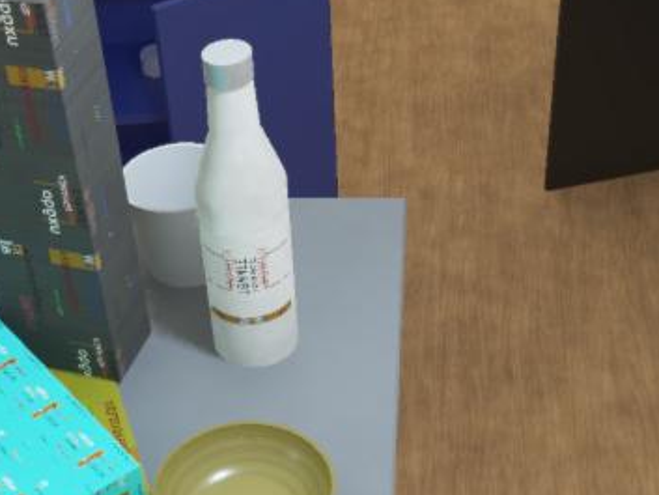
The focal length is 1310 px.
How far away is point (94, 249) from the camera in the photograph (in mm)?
829

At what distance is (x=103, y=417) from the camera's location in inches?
34.48

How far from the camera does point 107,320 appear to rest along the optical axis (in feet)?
2.840

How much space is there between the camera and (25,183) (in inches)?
31.92

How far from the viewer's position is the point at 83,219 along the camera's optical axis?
2.672ft

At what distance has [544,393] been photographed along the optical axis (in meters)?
2.188

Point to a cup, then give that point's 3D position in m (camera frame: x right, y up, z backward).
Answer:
(167,228), at (-0.116, 0.014, -0.937)

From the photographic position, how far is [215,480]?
82.2 cm

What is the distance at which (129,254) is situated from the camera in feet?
2.902
